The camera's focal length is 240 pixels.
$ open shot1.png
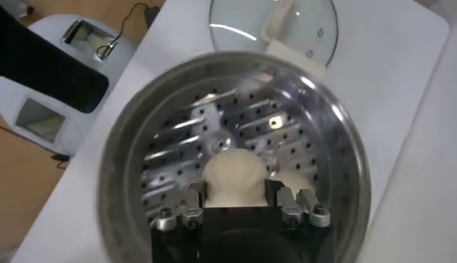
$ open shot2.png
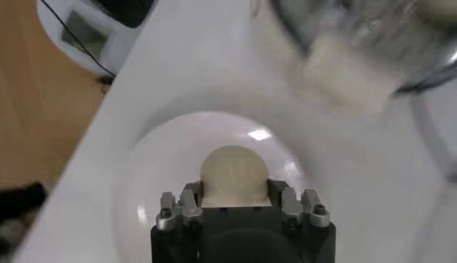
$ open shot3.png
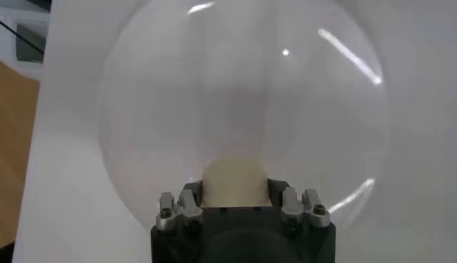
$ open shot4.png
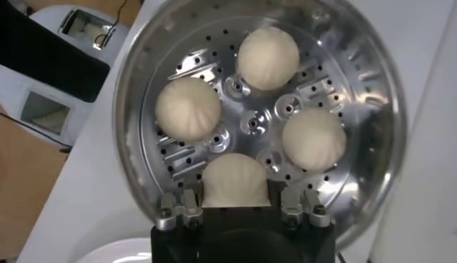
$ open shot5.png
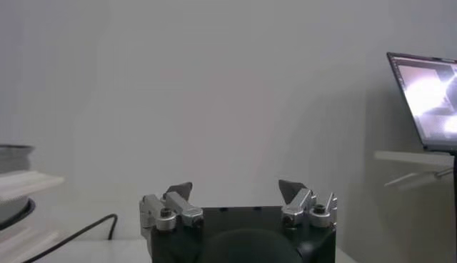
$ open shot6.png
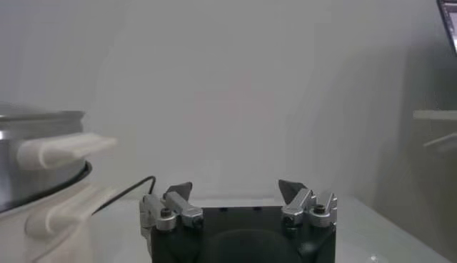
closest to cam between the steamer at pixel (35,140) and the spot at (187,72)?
steamer at pixel (35,140)
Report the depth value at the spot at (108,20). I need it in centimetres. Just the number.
51.6
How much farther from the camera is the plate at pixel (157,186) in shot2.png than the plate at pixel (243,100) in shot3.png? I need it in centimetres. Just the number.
10.5
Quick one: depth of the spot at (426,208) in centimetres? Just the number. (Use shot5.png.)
71.4
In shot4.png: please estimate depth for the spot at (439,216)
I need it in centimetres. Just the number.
46.3
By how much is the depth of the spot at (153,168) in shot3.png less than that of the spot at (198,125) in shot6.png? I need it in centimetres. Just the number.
30.7
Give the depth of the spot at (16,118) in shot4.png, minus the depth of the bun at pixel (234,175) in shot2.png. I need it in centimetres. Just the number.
68.4
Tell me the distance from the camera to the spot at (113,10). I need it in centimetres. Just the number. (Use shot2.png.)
83.1
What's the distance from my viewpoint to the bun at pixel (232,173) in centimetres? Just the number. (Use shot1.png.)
22.1
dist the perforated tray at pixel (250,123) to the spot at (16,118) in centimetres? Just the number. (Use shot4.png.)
105.2
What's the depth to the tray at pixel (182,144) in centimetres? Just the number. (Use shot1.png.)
32.5
